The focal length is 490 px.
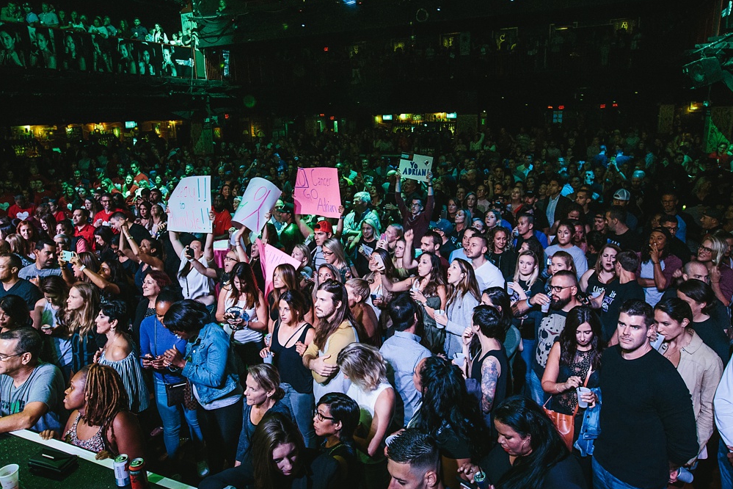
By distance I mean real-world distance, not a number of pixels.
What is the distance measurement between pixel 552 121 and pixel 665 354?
22.3 metres

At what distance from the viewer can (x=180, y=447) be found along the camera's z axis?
449 cm

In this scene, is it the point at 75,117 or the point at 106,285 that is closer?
the point at 106,285

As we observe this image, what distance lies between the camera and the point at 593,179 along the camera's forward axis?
10.7 metres

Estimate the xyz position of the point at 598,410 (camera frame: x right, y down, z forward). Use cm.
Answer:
(142, 101, 308)

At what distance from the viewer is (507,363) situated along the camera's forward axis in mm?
3402

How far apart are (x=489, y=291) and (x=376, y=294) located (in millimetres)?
1405

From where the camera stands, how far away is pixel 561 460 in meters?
2.45

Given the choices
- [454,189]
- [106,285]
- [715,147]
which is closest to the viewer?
[106,285]

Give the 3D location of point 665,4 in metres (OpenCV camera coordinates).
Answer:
(10.34, -8.31, 17.05)

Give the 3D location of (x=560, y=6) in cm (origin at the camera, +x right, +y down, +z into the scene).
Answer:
(658, -808, 1658)

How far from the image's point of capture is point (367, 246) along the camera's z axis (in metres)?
6.52

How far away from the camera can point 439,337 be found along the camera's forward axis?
472cm

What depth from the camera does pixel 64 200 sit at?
10185 mm

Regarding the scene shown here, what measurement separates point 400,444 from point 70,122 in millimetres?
19726

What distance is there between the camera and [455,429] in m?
3.09

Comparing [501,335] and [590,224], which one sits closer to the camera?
[501,335]

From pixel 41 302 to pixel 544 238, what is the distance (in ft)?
19.5

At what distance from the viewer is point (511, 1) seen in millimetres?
17134

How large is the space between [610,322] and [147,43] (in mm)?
17952

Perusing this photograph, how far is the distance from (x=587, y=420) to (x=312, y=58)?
73.9ft

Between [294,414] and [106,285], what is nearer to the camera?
[294,414]

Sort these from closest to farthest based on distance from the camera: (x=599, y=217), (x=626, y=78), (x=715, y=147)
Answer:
(x=599, y=217)
(x=715, y=147)
(x=626, y=78)
